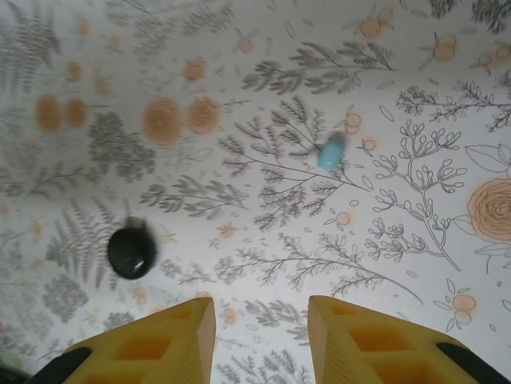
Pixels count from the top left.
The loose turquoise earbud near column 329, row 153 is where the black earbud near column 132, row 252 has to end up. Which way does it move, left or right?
right

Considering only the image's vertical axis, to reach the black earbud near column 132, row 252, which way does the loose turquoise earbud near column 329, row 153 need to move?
down

